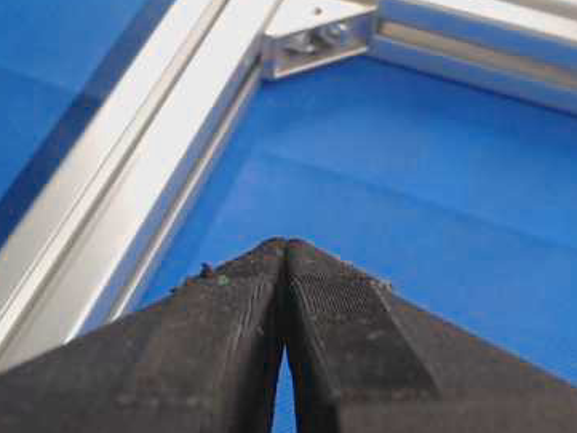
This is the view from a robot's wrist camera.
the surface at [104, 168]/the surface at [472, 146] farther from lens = the surface at [472, 146]
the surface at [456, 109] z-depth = 12.7 inches
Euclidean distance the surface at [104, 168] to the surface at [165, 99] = 1.3 inches
